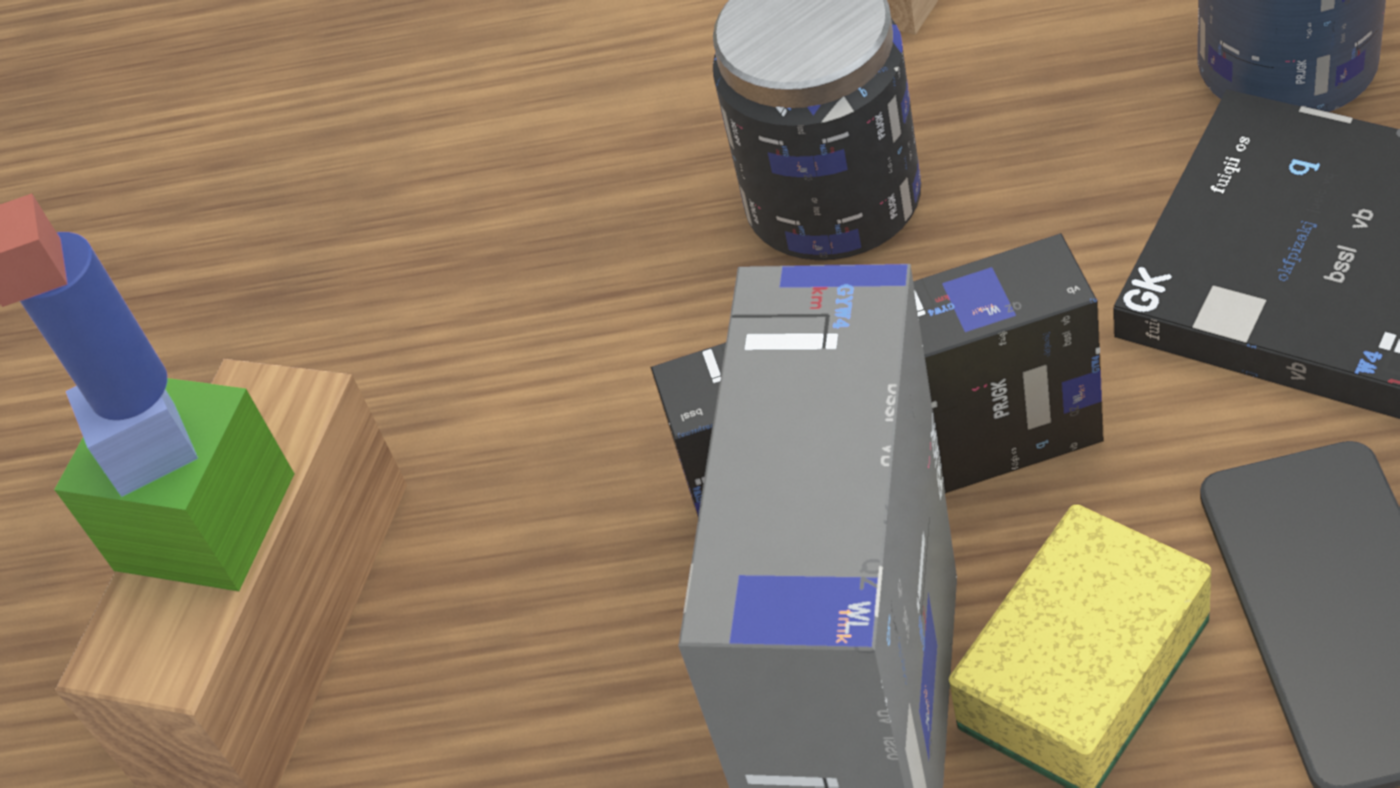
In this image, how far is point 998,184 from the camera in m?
0.956

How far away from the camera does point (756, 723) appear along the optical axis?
64.0cm

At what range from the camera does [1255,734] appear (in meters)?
0.768

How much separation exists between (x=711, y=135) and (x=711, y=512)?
1.339 ft

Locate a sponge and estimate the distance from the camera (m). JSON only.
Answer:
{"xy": [1081, 649], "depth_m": 0.759}

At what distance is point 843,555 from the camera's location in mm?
616

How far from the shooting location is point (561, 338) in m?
0.946

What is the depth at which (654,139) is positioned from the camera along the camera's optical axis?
101.4 cm

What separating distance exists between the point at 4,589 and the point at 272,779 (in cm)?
17.8

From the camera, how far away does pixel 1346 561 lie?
0.795 m

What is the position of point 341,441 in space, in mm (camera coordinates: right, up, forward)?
(-146, -19, 845)

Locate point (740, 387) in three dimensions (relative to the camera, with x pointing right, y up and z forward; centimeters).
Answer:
(1.3, 0.2, 66.2)

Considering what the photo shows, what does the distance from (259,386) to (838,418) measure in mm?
302

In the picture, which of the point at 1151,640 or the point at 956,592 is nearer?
the point at 1151,640

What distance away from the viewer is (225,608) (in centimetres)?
78.5

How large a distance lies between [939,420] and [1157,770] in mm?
157

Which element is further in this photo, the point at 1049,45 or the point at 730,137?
the point at 1049,45

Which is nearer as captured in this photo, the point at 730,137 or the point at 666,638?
the point at 666,638
